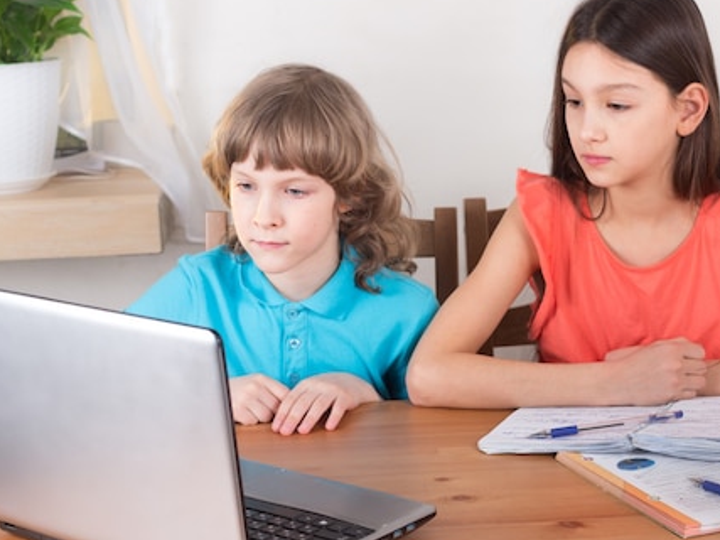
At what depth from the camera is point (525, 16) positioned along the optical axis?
233cm

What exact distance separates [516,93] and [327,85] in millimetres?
568

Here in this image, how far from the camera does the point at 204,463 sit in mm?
1088

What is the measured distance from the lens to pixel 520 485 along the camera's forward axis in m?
1.36

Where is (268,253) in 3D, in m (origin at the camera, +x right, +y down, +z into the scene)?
(-0.12, -0.02, 1.79)

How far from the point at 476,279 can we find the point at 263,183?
0.30 m

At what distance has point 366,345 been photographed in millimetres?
1884

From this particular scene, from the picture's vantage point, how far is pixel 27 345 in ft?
3.88

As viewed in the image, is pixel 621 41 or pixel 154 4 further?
pixel 154 4

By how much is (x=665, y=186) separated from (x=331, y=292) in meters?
0.47

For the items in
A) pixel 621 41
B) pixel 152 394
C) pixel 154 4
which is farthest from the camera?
pixel 154 4

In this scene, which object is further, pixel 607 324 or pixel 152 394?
pixel 607 324

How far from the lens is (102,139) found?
2.45 meters

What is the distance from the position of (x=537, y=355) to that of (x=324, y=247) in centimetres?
35

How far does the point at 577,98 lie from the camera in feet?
5.75

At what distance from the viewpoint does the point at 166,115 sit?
2.32 metres

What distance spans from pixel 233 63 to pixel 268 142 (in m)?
0.59

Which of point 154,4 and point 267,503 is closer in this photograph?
point 267,503

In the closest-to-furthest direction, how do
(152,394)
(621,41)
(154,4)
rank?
1. (152,394)
2. (621,41)
3. (154,4)

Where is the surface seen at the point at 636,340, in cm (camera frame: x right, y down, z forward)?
(38, 10, 191)

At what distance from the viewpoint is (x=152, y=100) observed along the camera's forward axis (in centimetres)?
231

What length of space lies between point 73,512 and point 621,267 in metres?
0.91

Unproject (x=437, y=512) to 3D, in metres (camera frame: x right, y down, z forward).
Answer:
(0.07, 0.22, 1.30)
